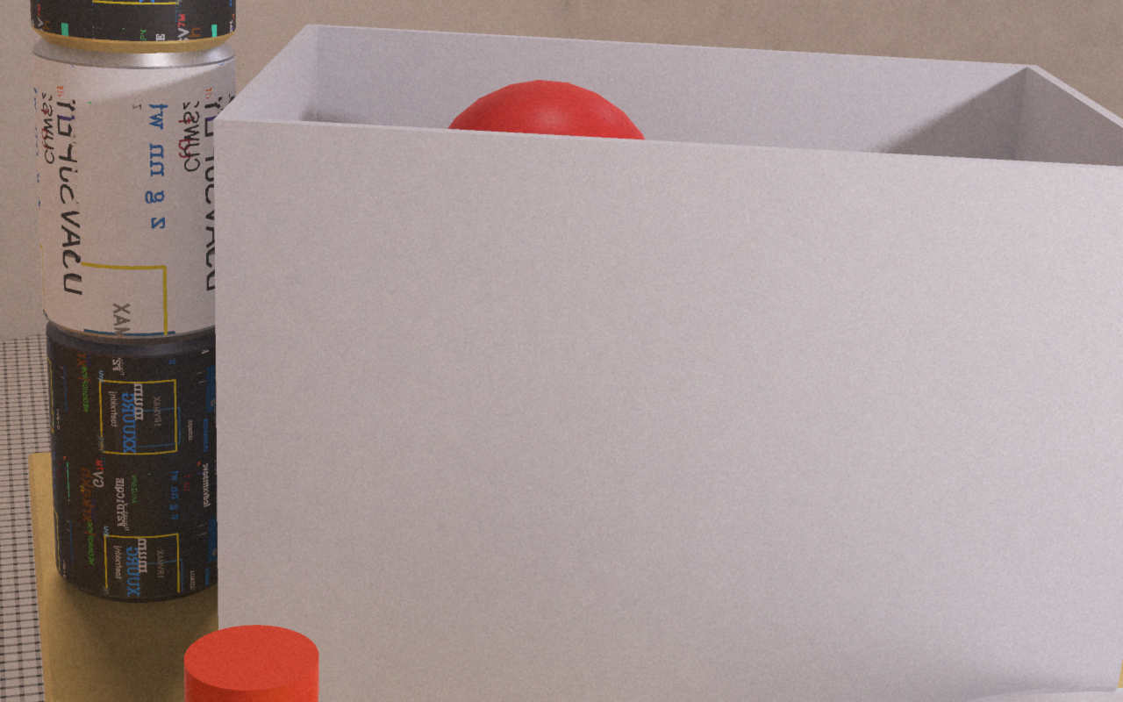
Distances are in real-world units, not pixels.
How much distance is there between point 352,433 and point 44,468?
317mm

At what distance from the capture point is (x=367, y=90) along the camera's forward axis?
70.4 cm

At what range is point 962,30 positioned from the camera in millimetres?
3559

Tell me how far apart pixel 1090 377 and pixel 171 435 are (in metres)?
0.341

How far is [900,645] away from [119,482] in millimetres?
302

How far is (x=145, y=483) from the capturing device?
0.664 metres

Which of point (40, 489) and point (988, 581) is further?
point (40, 489)

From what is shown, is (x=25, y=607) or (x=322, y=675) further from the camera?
(x=25, y=607)

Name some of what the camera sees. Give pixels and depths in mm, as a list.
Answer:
- can (128, 189): 622 mm

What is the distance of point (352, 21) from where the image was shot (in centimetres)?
384.9

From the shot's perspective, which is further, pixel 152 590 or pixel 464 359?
pixel 152 590

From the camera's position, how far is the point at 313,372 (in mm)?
536

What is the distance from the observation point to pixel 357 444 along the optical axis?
544 millimetres

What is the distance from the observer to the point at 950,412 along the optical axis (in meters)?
0.541

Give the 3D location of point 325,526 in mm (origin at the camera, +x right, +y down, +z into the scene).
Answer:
(-76, 57, 553)

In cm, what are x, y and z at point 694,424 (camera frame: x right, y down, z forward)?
(4.2, 2.3, 54.2)

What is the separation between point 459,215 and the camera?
0.520 m

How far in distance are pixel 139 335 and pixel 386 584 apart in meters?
0.153
